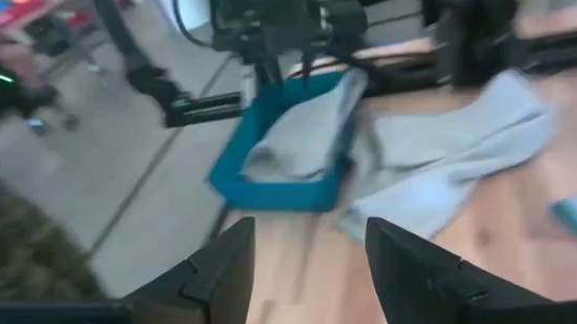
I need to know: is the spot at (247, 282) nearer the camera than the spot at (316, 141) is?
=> yes
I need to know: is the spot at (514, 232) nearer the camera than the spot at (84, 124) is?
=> yes
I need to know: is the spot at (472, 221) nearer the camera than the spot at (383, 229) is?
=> no
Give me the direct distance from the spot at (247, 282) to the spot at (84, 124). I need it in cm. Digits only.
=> 403.9
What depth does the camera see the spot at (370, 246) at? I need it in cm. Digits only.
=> 10.2
